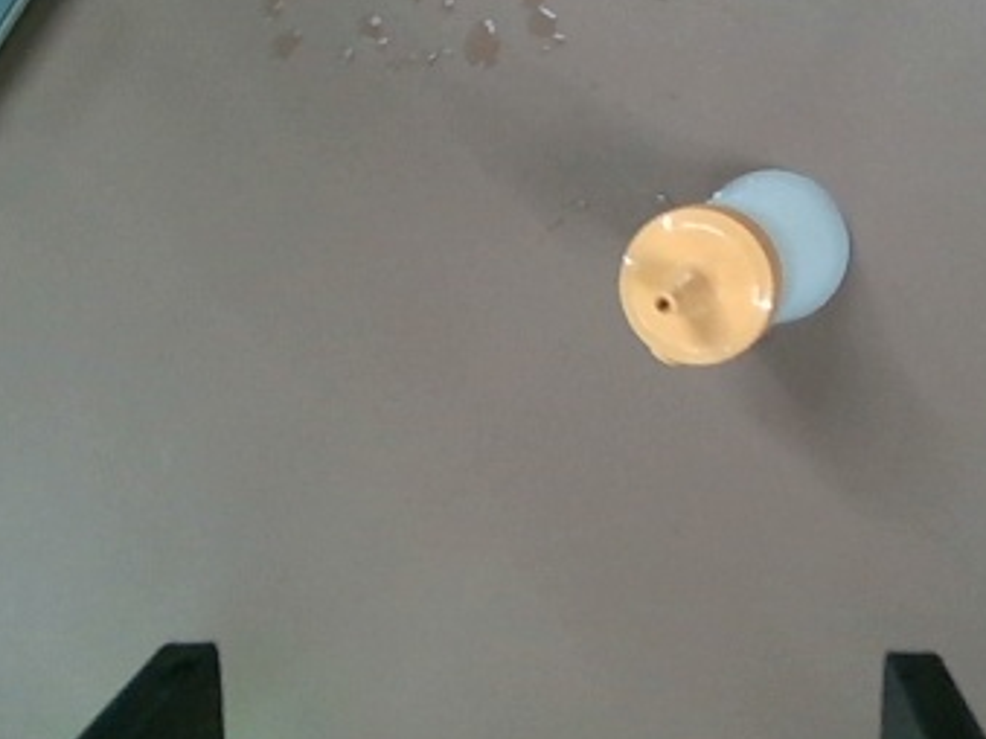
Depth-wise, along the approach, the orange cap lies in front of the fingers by 0.214m.
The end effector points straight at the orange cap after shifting 0.035m right and 0.033m up.
